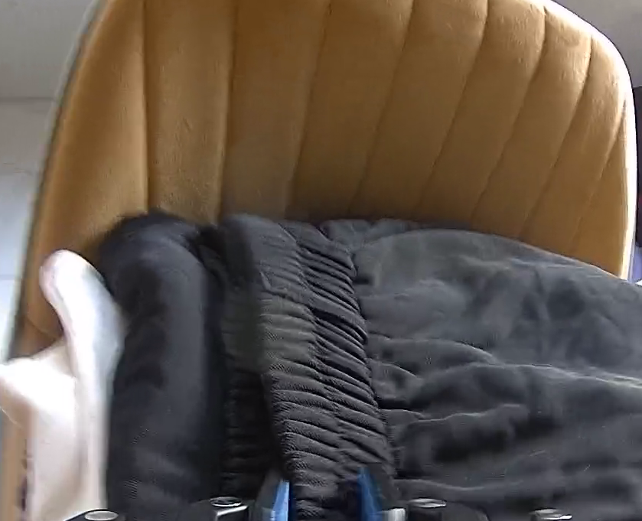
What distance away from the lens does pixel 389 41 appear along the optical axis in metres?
0.32

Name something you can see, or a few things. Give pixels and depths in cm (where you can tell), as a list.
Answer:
- mustard chair (360, 91): 32.7 cm
- ribbed elastic waistband (312, 343)
- white garment (67, 359)

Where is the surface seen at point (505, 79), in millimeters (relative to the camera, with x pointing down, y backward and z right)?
(-120, -343, 117)

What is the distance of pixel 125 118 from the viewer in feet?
0.94

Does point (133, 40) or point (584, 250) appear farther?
point (584, 250)

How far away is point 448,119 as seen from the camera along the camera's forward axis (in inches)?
13.64

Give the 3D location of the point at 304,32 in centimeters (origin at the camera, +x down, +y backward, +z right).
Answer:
(-12.9, -30.3, -1.0)

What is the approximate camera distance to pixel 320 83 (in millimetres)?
320

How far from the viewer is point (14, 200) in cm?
107.6

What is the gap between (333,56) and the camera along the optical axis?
1.030 feet

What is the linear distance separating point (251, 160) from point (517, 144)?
0.580 feet

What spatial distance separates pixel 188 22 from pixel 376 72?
0.367ft

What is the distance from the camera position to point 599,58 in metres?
0.36

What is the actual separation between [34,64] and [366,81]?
1.25 meters

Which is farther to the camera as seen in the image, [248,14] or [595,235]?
[595,235]

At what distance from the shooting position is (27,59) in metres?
1.23

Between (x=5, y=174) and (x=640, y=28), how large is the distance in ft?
5.79
